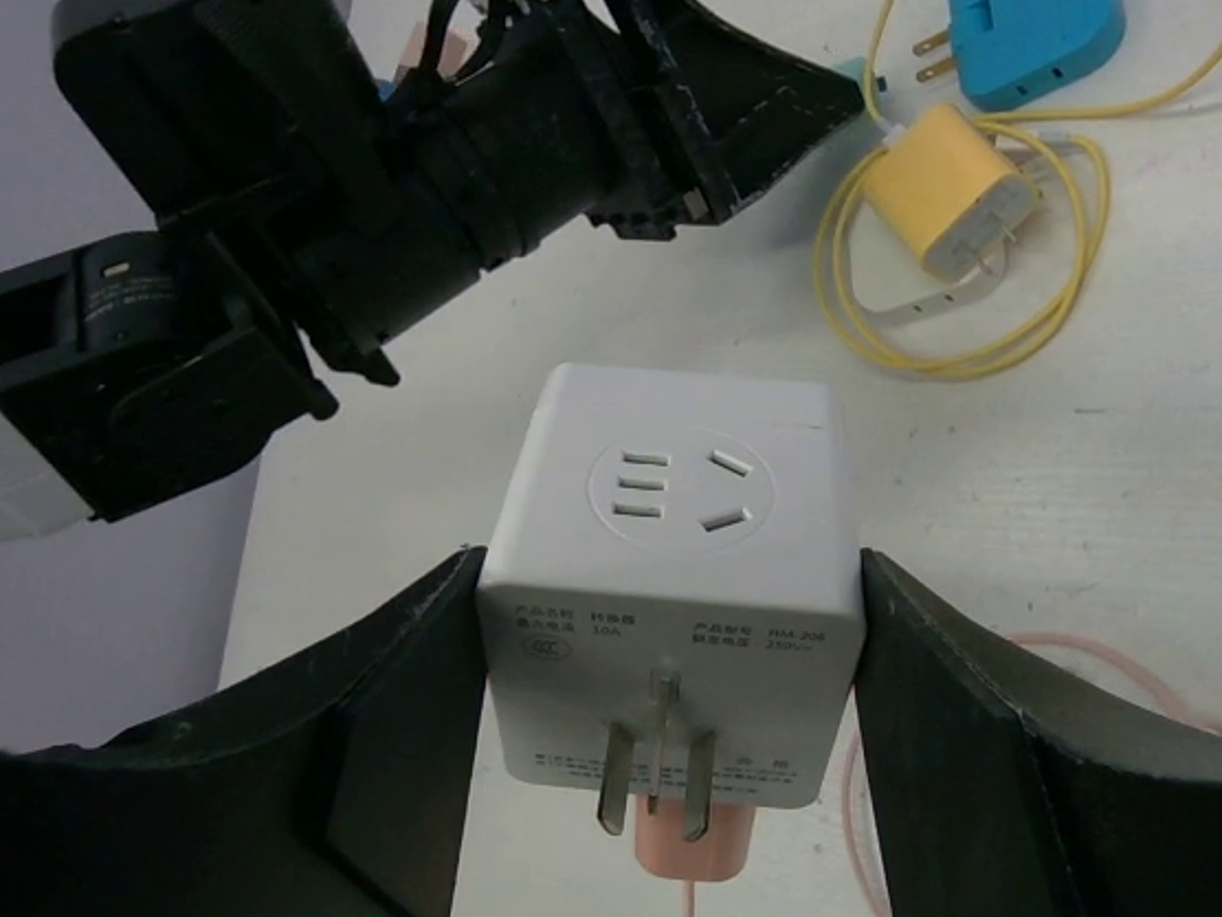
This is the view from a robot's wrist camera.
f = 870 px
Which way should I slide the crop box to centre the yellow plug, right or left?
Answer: right
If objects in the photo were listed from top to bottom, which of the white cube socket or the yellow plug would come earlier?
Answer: the yellow plug
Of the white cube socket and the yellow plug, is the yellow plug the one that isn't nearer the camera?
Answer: yes
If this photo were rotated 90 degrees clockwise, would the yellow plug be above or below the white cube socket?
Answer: below
